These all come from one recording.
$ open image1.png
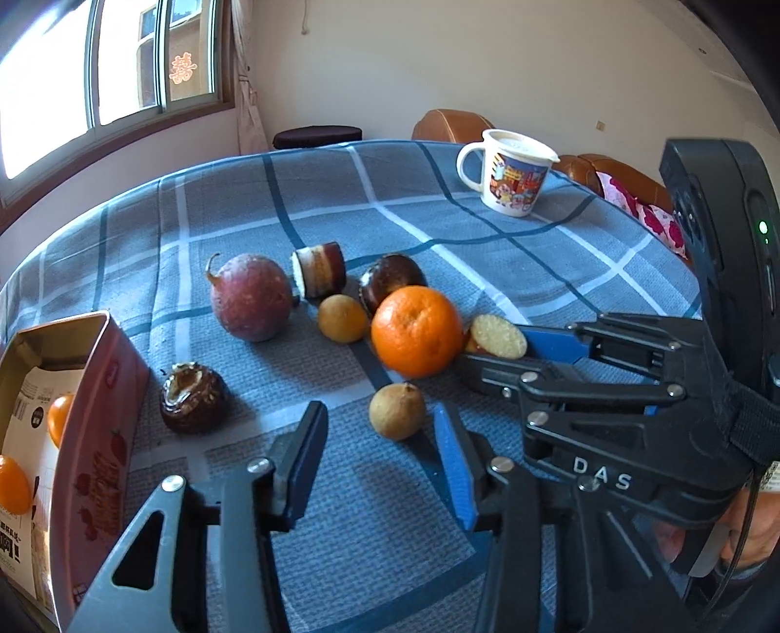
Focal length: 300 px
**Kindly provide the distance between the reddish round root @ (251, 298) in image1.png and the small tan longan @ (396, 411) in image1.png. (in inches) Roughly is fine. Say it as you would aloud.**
four inches

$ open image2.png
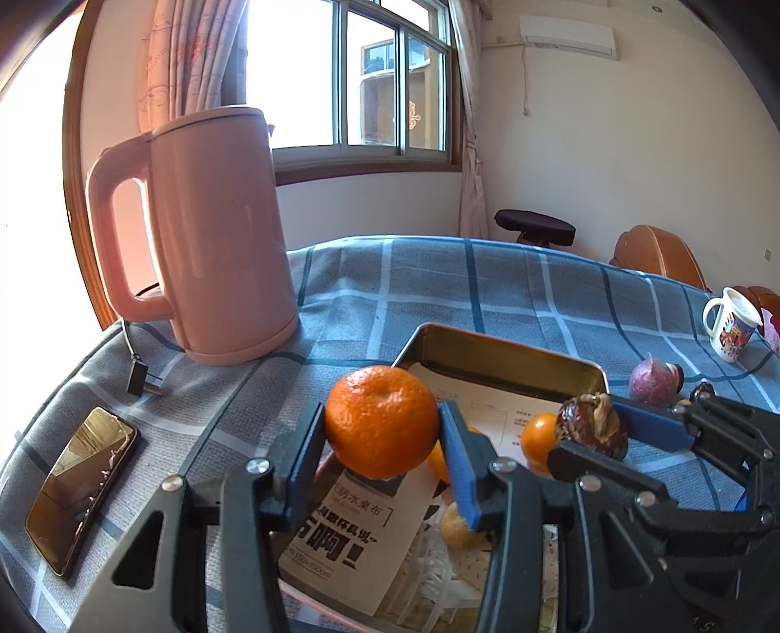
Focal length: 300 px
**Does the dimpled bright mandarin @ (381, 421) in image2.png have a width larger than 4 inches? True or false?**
false

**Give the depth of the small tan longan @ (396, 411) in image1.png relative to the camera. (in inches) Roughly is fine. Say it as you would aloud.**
five inches

